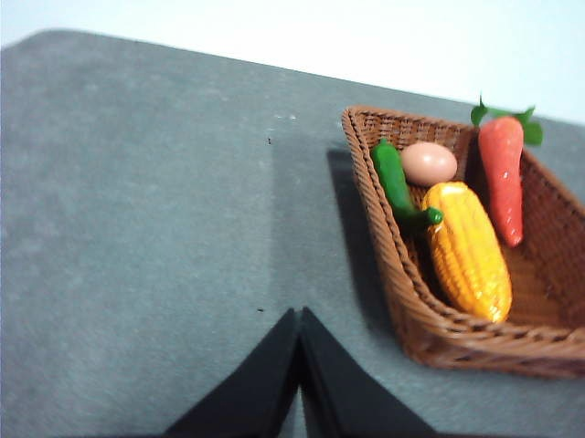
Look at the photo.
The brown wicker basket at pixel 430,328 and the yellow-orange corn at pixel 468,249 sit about 0.09 m from each other.
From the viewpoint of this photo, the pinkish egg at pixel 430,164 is 0.42 m away.
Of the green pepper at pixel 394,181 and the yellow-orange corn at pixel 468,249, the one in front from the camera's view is the yellow-orange corn.
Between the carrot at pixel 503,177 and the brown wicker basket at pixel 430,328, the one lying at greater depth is the carrot.
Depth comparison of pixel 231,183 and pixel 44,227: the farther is pixel 231,183.
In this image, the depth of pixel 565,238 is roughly 0.34 m.
